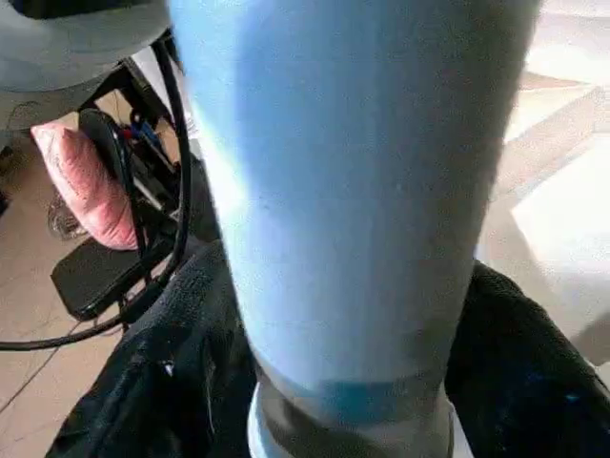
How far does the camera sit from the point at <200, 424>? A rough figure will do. 7 cm
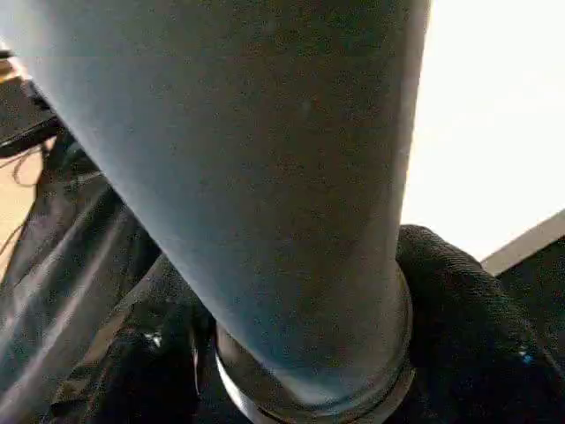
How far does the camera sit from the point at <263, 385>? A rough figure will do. 8 cm
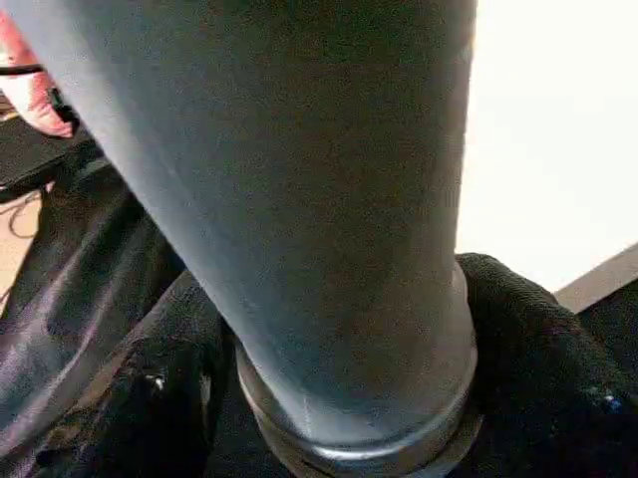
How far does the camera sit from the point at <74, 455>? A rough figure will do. 5 cm
